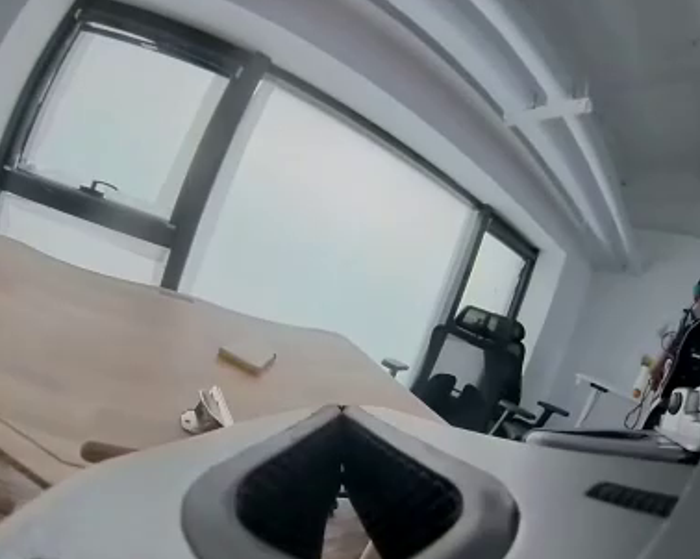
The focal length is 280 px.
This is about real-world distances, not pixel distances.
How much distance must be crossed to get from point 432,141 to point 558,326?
219.8cm

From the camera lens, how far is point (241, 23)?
80.5 cm

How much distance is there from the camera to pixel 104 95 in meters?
0.799

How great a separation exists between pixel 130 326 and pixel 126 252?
27.55 inches

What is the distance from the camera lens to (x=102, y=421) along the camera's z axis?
0.887 ft

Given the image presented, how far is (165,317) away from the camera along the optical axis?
2.150 feet

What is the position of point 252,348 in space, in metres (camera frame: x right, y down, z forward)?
(-0.240, 0.174, 0.659)

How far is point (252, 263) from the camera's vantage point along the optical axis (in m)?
1.293

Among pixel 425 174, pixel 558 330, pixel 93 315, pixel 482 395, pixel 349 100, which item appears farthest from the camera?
pixel 558 330

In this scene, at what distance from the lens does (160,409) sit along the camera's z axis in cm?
35.0

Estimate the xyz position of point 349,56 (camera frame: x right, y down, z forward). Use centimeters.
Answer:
(0.4, -89.5, 93.6)

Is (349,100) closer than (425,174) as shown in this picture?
Yes

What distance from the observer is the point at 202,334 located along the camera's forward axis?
0.662 metres

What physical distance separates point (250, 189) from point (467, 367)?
1.454 meters

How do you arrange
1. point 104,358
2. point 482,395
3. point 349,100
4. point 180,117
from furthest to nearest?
point 482,395, point 349,100, point 180,117, point 104,358

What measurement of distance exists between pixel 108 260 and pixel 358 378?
3.717 feet

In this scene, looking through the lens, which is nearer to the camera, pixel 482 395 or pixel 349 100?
pixel 349 100

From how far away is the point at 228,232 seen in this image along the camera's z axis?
1.208 m

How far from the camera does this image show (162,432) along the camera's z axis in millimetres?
313

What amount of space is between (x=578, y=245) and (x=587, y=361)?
125.4 cm

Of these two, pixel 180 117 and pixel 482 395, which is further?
pixel 482 395

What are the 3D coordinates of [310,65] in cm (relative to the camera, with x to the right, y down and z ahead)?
(-16.4, -92.0, 101.1)

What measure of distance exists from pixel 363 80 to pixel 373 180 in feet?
1.844
